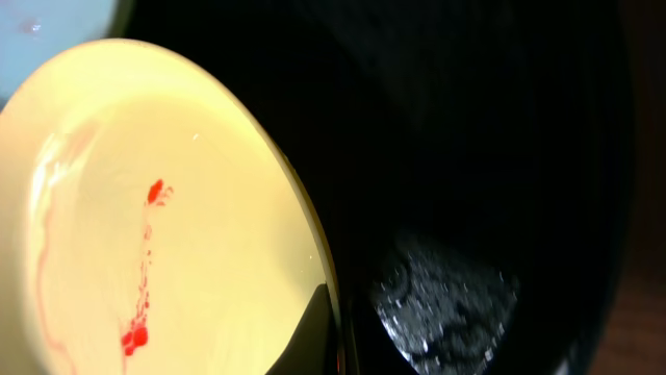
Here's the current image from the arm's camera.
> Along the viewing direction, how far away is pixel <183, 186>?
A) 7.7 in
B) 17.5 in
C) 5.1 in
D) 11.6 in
C) 5.1 in
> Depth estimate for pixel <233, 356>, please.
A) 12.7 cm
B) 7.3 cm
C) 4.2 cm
A) 12.7 cm
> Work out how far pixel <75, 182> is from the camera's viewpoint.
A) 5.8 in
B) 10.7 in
A) 5.8 in
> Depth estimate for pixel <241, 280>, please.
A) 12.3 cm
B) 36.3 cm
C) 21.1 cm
A) 12.3 cm
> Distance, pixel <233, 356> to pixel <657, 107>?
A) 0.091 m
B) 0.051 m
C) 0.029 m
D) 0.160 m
D) 0.160 m
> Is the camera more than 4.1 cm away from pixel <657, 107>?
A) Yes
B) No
A) Yes
